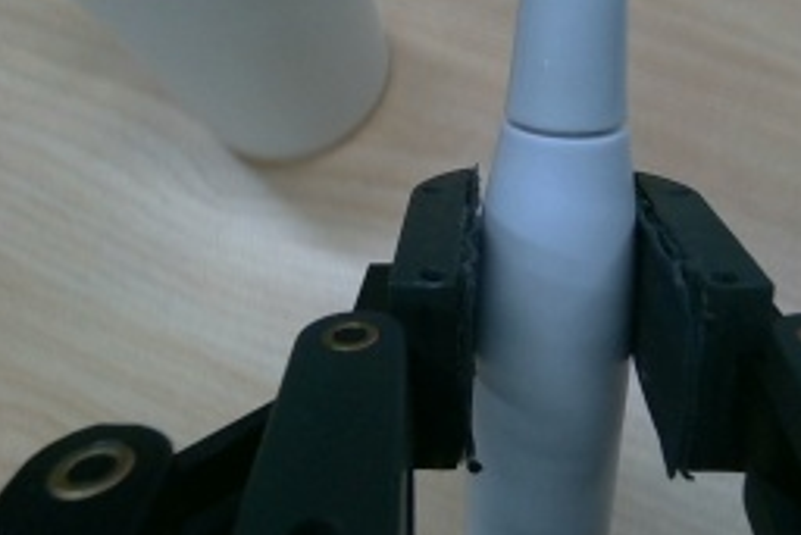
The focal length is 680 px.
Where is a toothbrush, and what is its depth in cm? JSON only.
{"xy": [555, 280], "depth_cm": 8.7}
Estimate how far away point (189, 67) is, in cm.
18.0
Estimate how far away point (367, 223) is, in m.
0.22
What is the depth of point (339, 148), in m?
0.23
